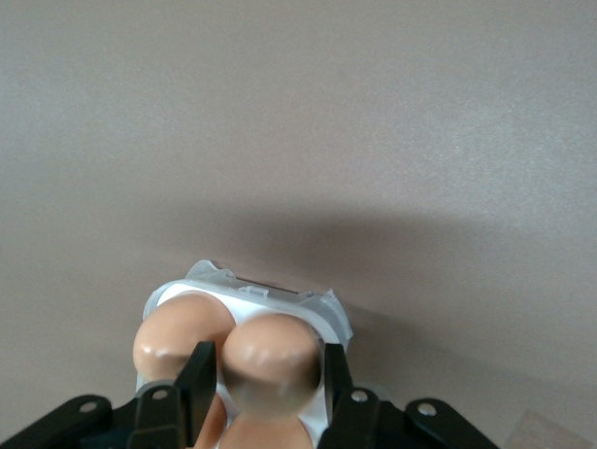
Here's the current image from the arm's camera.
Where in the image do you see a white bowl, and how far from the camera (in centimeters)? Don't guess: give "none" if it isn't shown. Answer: none
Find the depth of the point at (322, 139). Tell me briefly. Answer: About 19.1cm from the camera.
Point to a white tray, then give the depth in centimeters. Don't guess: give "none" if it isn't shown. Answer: (247, 290), 17.8cm
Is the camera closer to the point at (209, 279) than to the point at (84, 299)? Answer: Yes
